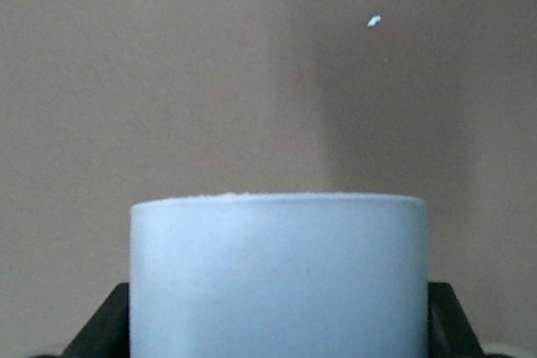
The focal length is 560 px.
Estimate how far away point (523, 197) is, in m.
0.28
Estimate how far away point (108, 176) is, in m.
0.29
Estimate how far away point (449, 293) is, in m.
0.14
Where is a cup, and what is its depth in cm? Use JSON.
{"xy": [279, 305], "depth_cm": 10.6}
